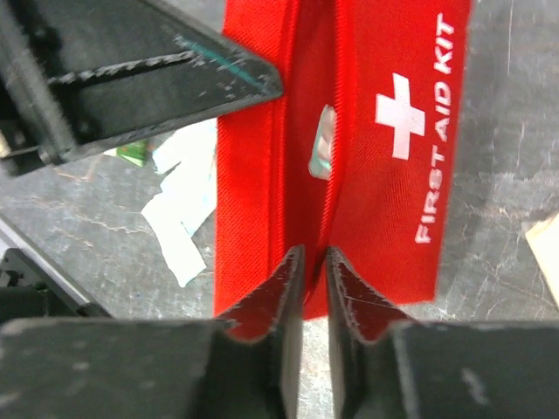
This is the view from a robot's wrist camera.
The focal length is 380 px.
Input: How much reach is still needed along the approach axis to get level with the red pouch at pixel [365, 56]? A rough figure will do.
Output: 7 cm
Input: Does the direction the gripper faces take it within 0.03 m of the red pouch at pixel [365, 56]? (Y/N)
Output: N
